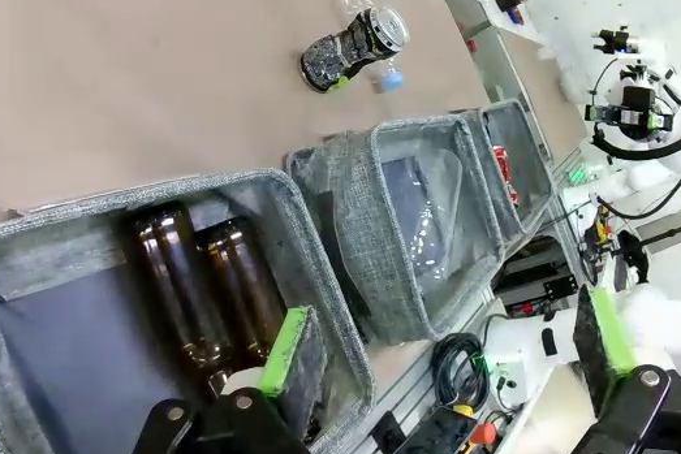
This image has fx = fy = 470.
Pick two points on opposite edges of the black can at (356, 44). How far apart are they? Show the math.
True size ≈ 13.2 cm
Opposite edges: (303, 73), (402, 20)
Size in the image = √((402 − 303)² + (73 − 20)²) = 112 px
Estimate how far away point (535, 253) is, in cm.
223.4
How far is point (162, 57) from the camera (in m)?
0.406
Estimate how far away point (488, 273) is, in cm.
60.2
